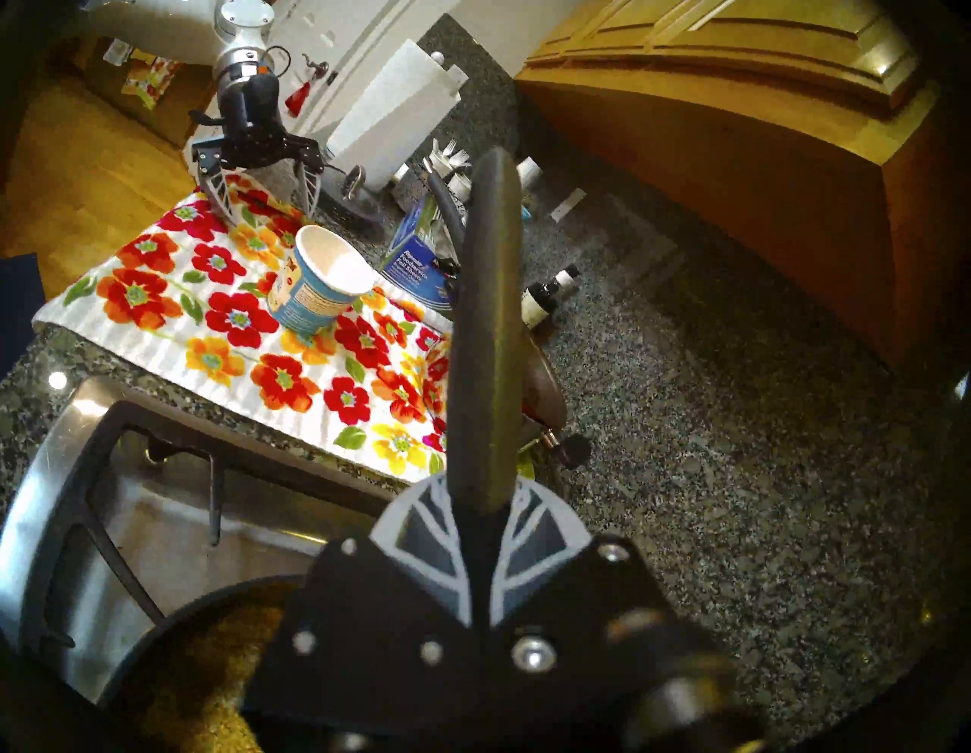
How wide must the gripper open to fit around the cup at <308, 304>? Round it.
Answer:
Close to 3 in.
